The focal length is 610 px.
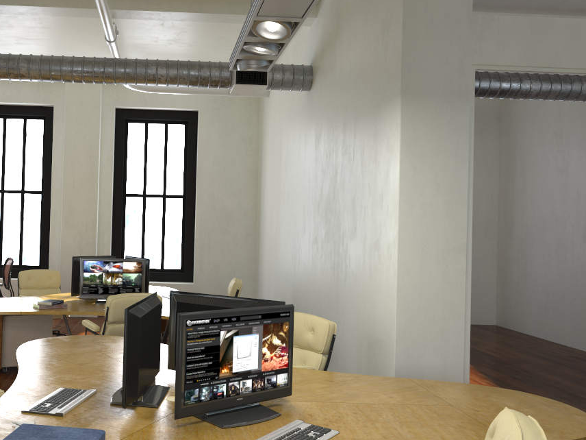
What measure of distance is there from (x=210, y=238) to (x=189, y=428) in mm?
8652

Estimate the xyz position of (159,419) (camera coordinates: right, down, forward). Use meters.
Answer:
(-0.66, 1.00, 2.96)

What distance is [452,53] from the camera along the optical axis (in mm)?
4991

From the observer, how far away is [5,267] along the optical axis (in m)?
8.95

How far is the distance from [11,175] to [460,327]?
49.6 ft

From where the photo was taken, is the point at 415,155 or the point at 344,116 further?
the point at 344,116

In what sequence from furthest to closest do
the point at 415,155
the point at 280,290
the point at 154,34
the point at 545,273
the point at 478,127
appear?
the point at 478,127 → the point at 545,273 → the point at 280,290 → the point at 154,34 → the point at 415,155

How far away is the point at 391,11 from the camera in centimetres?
514

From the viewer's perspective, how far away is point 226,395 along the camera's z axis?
307 cm

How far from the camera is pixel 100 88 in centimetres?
1080

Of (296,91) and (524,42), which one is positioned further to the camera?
(296,91)

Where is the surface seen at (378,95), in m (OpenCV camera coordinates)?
(0.71, -1.05, 5.37)

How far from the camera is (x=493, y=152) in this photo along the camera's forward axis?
41.5 ft

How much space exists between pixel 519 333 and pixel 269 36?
374 inches

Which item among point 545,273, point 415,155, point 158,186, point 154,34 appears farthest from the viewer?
point 158,186

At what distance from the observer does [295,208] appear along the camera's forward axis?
330 inches

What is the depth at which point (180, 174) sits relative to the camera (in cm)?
1914

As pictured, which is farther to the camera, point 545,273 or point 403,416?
point 545,273

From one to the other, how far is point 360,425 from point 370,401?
47cm

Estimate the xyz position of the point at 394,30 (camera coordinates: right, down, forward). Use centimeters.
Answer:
(79, -151, 507)

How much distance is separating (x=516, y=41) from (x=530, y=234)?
7.15 m

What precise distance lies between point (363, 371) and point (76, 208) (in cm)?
705

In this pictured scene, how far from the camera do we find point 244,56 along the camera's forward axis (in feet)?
13.7
